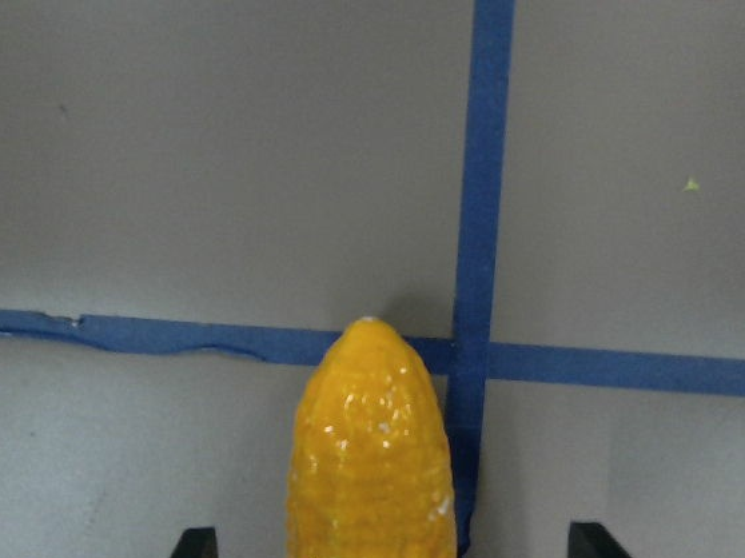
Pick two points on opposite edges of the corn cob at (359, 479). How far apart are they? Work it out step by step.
Actual span ≈ 3.4 cm
Opposite edges: (289, 479), (450, 479)
Apparent span = 450 - 289 = 161 px
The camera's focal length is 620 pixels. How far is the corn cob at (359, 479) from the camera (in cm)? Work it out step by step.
Depth = focal length × actual span / apparent span = 620 × 3.4 / 161 = 13.1 cm
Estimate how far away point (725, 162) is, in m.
0.145
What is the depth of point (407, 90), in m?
0.147
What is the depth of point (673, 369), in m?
0.151
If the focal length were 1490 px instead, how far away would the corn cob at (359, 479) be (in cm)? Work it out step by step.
Depth = focal length × actual span / apparent span = 1490 × 3.4 / 161 = 31.5 cm
